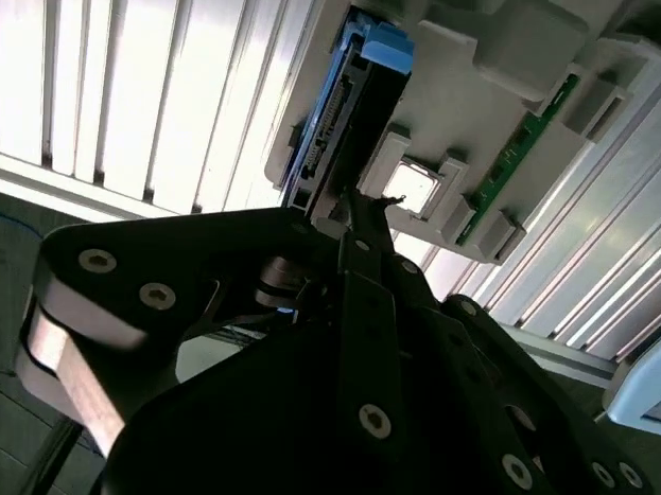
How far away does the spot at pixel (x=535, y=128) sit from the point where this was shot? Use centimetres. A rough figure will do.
28

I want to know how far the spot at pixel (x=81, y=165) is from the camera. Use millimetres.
323

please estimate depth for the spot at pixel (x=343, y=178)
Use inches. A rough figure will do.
6

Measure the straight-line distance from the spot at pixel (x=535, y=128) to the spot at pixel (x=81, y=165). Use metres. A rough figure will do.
0.33

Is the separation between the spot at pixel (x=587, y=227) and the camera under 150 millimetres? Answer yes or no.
No.

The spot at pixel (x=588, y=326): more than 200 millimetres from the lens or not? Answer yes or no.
Yes.

